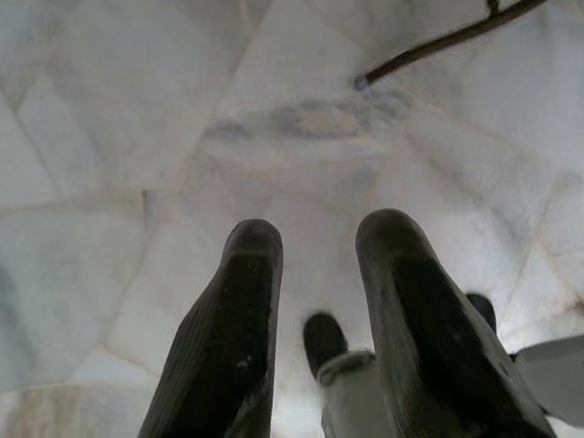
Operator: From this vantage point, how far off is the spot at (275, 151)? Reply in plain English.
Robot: The spot at (275, 151) sits about 65.3 centimetres away.
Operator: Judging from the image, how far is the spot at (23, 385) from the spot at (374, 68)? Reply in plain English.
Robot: That's roughly 79.6 centimetres.
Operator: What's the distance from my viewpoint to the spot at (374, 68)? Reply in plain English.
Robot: It's about 62.2 centimetres away.
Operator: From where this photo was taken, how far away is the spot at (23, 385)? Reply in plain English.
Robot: It's 61.9 centimetres away.
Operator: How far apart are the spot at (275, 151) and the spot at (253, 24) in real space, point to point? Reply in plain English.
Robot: That's roughly 24.3 centimetres.
